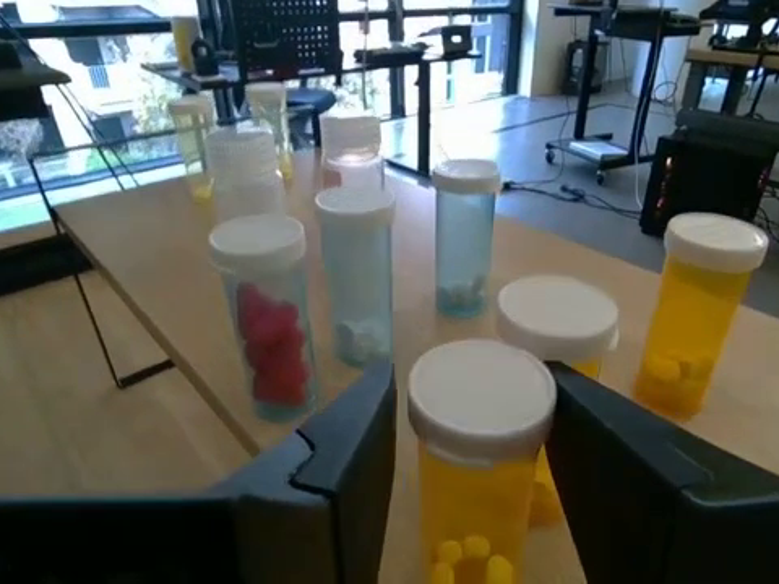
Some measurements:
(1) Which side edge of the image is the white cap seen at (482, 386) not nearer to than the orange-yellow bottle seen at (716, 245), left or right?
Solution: right
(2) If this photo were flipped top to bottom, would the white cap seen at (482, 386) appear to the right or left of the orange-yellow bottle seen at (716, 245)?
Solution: left
